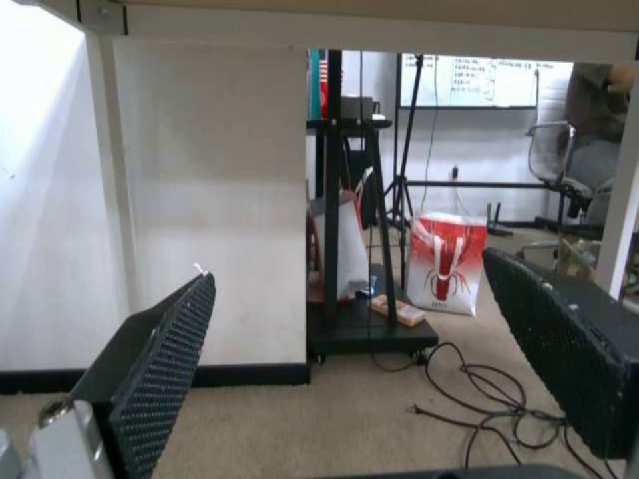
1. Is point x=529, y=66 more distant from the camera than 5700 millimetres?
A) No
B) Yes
A) No
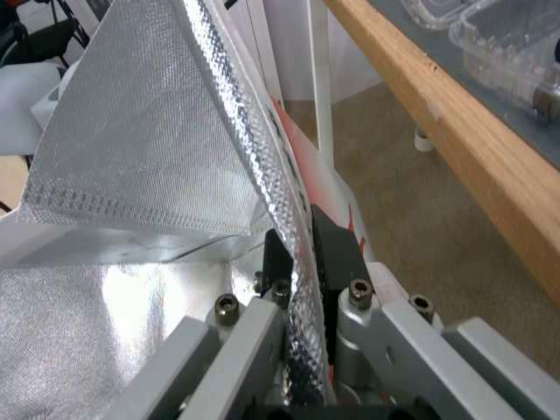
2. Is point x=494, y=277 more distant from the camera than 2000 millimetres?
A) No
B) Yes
A) No
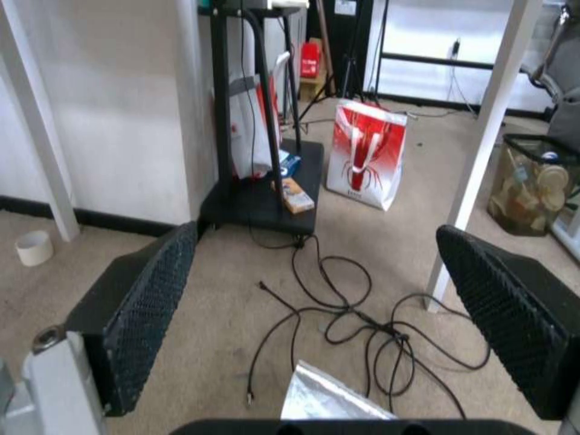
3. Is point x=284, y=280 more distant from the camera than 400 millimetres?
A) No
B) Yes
B) Yes
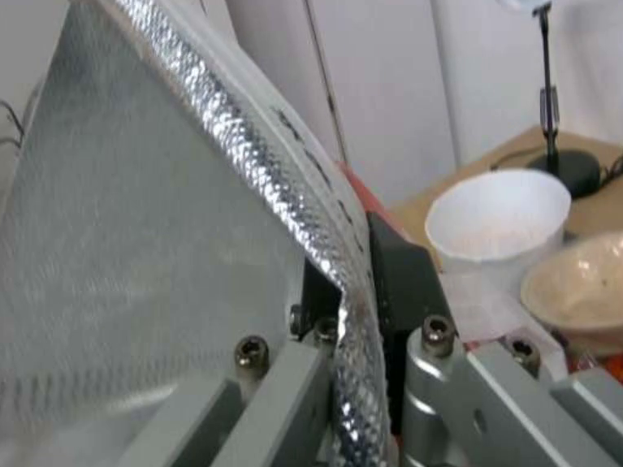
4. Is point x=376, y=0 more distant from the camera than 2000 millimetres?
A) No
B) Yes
A) No
